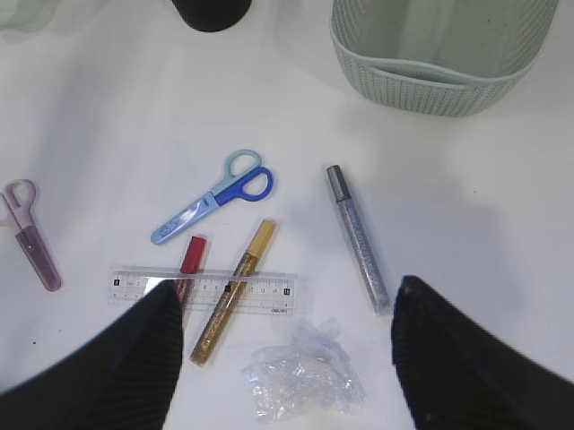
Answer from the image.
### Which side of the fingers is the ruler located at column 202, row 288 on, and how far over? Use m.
Left 0.067 meters

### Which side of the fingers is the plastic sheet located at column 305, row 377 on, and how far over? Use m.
Right 0.019 meters

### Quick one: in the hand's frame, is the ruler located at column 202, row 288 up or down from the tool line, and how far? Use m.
Down 0.152 meters

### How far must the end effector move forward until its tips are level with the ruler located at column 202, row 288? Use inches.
8.3 inches

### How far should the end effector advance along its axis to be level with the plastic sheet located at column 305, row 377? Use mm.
159 millimeters

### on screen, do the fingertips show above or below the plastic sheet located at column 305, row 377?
Above

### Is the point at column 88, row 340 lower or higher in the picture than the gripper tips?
Lower

